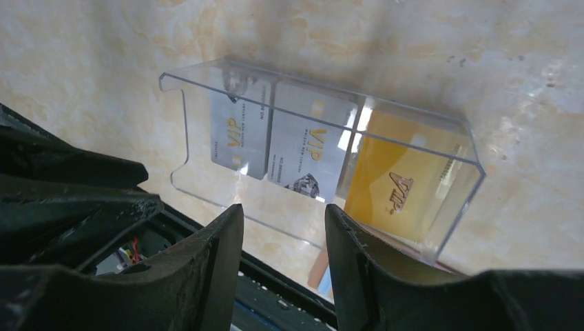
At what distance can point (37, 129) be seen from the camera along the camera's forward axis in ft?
1.37

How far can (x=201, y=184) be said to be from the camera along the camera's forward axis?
32.3 cm

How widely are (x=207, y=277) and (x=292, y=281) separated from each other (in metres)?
0.28

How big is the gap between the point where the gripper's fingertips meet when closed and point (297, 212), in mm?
136

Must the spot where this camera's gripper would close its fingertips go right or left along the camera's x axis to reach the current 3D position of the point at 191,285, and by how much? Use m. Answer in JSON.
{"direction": "left", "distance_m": 0.019}

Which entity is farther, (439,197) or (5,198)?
(439,197)

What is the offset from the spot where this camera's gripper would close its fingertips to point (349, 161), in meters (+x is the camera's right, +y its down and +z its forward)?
(0.046, -0.025, 0.069)

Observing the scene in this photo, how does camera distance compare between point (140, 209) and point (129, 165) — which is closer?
point (140, 209)

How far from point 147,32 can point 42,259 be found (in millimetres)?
196

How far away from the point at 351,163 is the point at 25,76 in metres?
0.42

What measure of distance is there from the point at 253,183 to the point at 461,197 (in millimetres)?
177

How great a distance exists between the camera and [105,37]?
0.922 ft

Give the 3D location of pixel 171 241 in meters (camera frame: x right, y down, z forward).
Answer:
(-0.159, 0.096, 0.390)

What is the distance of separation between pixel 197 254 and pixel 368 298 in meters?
0.05

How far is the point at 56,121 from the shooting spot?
0.39m

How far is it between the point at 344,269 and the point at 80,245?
0.15 m

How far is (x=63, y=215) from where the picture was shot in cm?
15.0

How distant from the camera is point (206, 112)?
0.891 feet

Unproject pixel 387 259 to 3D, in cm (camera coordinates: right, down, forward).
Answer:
(2.6, 2.5, 8.1)

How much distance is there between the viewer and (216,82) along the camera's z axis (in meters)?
0.23

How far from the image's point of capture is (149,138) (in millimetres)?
322

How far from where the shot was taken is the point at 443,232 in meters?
0.23

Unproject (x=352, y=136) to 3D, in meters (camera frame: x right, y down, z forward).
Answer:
(0.042, -0.022, 0.206)

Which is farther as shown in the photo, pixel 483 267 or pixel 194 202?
pixel 194 202

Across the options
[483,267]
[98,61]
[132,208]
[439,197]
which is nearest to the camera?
[132,208]

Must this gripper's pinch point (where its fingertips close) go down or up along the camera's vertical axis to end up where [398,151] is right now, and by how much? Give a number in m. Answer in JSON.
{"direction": "up", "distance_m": 0.031}

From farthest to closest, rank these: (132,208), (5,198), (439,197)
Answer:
(439,197)
(132,208)
(5,198)
